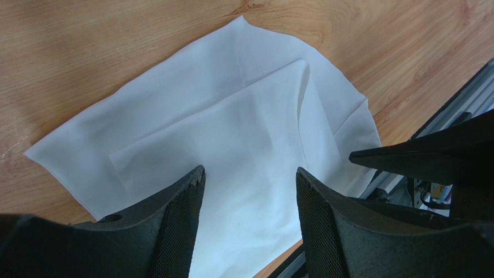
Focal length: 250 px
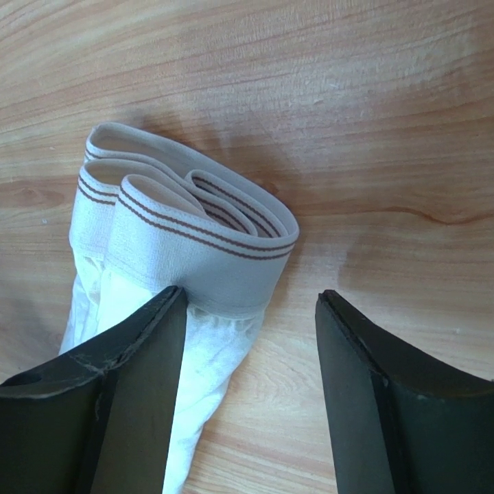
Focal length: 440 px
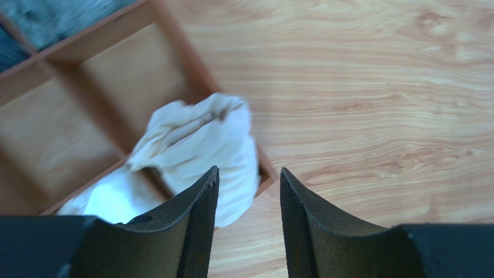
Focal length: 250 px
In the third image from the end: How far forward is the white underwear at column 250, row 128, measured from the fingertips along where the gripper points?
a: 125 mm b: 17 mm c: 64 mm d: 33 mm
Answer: d
